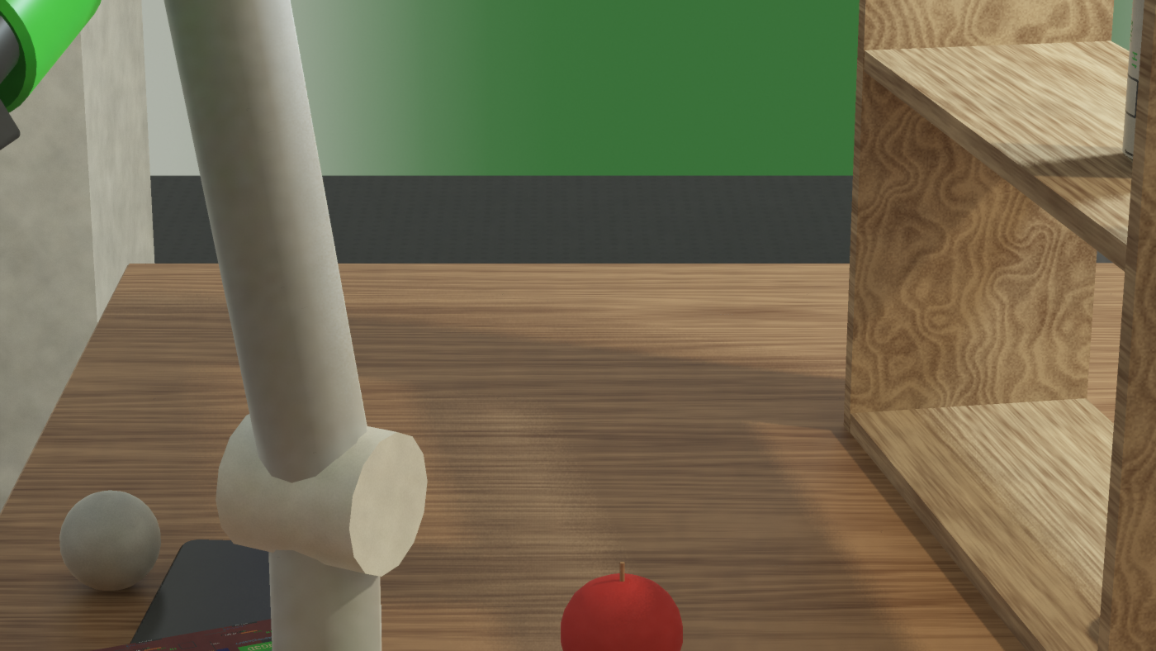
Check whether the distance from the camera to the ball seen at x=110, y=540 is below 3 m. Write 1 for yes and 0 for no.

1

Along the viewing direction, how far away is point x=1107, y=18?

about 1.68 m

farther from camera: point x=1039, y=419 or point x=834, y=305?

point x=834, y=305

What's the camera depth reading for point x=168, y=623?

about 1.43 m

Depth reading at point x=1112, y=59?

about 1.63 m

